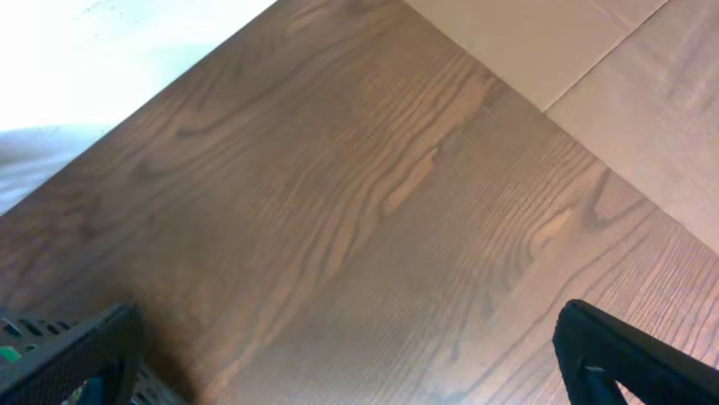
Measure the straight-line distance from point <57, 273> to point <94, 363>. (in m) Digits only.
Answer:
0.490
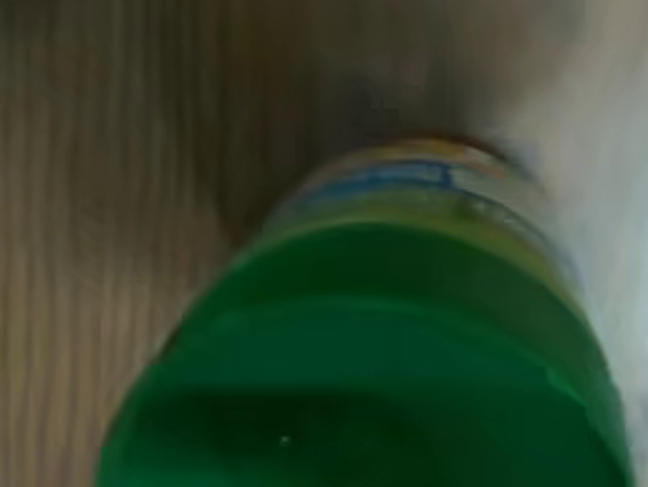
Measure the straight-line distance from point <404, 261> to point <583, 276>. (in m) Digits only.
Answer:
0.084
